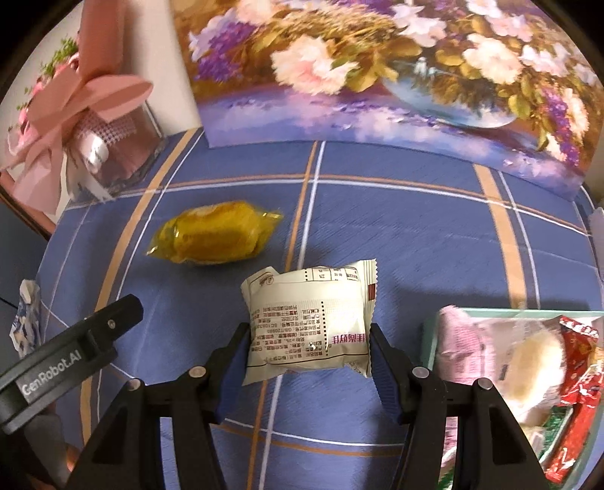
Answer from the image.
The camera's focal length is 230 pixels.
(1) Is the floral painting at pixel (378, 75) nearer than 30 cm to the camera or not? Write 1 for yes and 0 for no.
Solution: 1
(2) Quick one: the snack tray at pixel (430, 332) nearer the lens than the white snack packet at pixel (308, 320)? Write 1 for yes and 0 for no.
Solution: 0
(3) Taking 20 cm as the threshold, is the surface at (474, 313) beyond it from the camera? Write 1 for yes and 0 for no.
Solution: 0
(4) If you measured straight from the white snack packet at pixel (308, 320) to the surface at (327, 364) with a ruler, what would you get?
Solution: 2.3 cm.
